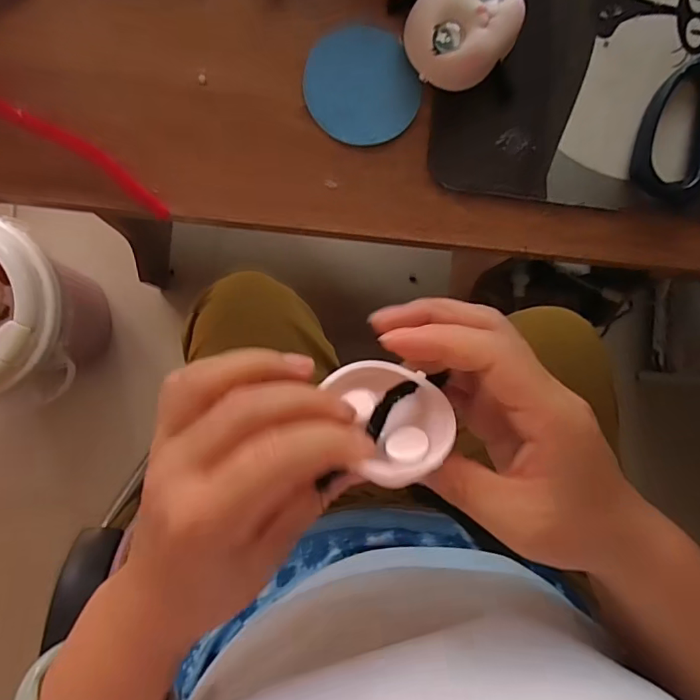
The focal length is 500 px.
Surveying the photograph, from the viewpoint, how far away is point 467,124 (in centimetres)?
25.2

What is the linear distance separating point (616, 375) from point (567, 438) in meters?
0.95

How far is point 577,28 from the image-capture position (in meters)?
0.26

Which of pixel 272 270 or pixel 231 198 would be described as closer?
pixel 231 198

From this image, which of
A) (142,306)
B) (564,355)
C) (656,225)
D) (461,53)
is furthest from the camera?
(142,306)

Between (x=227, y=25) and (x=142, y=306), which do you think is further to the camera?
(x=142, y=306)

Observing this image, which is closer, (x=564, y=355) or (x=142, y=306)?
(x=564, y=355)

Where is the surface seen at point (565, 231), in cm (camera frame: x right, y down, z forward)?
(11.0, -6.1, 25.6)

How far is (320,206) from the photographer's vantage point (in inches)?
9.84

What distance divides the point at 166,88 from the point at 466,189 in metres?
0.15

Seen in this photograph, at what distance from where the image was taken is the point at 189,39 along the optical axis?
0.24 m

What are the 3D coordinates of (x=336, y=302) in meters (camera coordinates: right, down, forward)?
(-0.027, -0.093, 0.982)

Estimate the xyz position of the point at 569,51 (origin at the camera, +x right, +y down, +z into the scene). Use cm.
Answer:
(11.2, -15.2, 25.5)

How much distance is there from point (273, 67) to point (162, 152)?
2.73 inches

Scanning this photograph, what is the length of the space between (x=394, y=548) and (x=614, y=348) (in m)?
0.85

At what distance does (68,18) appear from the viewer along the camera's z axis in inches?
9.45

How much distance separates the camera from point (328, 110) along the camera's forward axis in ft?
0.80

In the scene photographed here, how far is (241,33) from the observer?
0.812 feet

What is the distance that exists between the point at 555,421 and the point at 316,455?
90 millimetres

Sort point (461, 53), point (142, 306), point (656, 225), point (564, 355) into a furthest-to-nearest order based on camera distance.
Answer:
point (142, 306), point (564, 355), point (656, 225), point (461, 53)

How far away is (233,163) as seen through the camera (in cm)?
24.6

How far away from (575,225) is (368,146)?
0.11 metres

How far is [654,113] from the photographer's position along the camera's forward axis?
25.2cm
